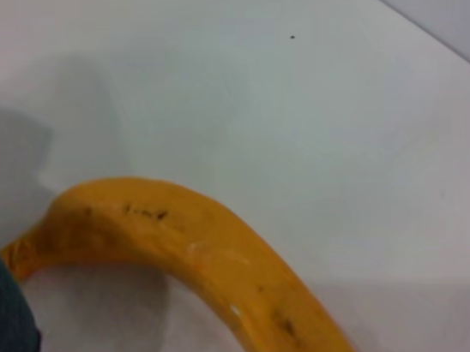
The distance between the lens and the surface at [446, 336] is 22 centimetres.
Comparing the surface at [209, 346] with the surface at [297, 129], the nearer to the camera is the surface at [209, 346].
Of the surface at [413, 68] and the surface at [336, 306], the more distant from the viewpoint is the surface at [413, 68].
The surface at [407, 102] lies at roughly 29 centimetres from the camera.
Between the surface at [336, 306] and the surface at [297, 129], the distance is 10 centimetres.
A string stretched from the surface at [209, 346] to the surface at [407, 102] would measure 17 centimetres.
